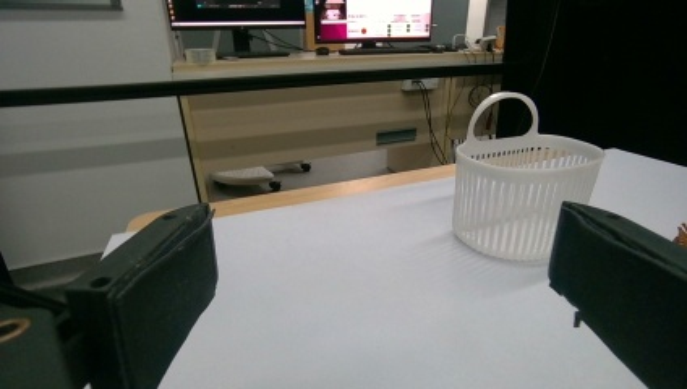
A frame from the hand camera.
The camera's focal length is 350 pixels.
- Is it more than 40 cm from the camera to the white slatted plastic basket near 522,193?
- No
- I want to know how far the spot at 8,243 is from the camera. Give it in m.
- 1.246 m
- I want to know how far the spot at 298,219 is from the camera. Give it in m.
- 0.416 m
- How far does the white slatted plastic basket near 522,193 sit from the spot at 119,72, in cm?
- 132.0 cm
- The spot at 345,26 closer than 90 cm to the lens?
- No
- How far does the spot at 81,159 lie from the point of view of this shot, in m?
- 1.218 m
